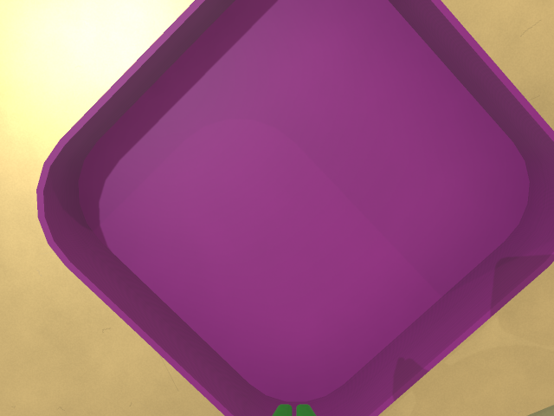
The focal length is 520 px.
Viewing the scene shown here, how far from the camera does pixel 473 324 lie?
0.697 feet

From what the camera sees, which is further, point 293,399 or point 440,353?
point 293,399

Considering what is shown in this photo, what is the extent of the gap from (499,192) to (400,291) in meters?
0.065

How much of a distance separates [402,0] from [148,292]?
169 mm

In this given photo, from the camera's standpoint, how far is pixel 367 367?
9.86 inches

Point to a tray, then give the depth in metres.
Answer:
(305,198), 0.241 metres

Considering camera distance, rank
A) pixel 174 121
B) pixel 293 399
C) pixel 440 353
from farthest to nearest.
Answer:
pixel 293 399 → pixel 174 121 → pixel 440 353

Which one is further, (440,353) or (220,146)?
(220,146)

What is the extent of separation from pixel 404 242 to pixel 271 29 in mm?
114

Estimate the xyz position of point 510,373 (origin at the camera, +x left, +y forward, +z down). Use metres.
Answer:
(-0.116, 0.259, 0.082)

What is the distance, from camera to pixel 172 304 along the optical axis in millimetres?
248

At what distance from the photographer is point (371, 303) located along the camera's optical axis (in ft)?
0.818

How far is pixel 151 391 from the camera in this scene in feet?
0.848

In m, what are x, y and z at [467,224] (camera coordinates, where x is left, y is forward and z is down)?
(-0.089, 0.244, 0.007)

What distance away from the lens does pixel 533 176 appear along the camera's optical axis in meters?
0.235

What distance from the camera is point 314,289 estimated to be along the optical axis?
24.8 centimetres

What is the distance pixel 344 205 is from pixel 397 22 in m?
0.084

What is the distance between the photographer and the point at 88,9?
23.0 centimetres
